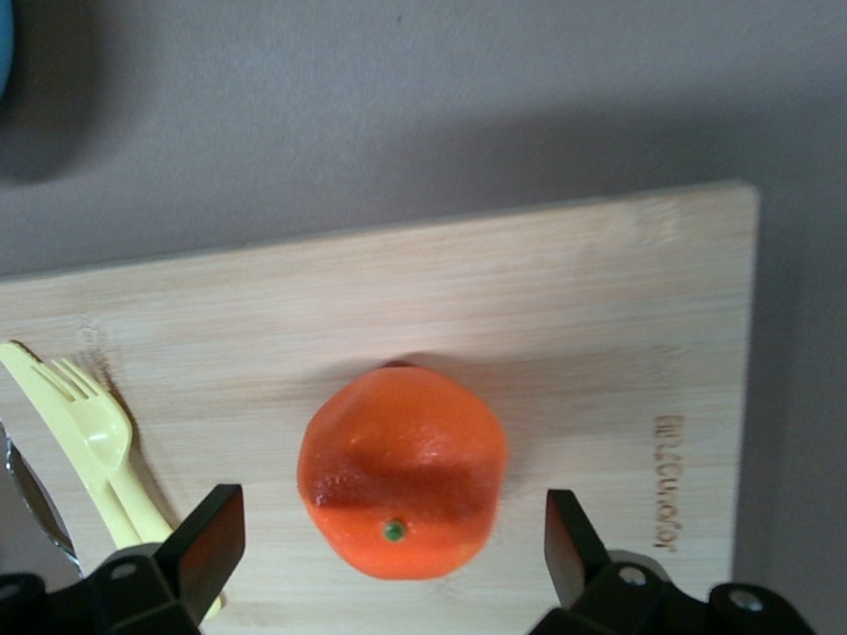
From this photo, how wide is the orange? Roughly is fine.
7 cm.

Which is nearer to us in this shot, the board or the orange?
The orange.

